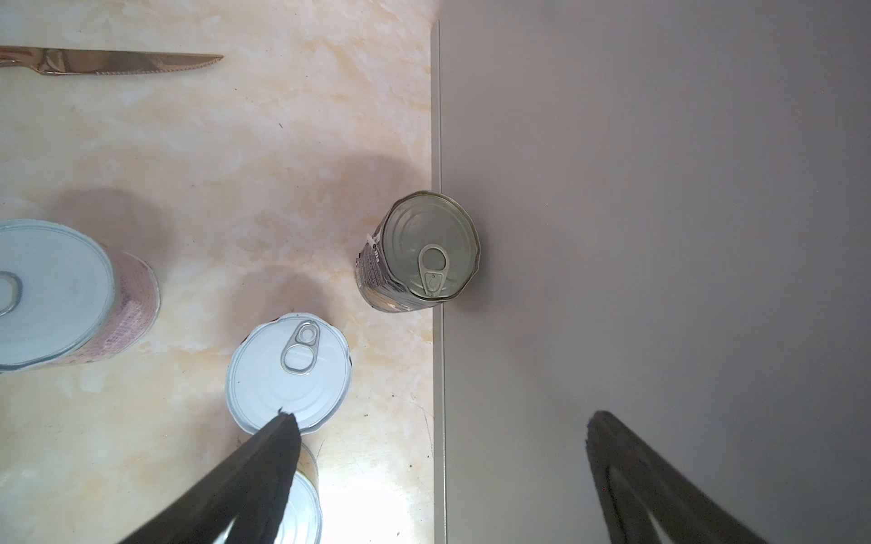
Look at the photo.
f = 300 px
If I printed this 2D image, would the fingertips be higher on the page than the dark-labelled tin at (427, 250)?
No.

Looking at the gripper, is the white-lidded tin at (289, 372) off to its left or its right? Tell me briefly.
Going by the photo, left.

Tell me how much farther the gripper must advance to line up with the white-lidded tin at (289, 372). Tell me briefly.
About 85 mm along the axis.

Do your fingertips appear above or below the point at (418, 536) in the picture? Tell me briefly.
The fingertips appear above the point at (418, 536) in the picture.

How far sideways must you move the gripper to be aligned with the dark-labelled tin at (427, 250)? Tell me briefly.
Roughly 6 mm to the left.

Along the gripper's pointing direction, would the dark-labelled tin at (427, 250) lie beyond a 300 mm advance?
no

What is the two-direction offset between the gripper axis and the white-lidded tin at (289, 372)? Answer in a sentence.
It's 96 mm to the left and 62 mm down in the gripper's frame.

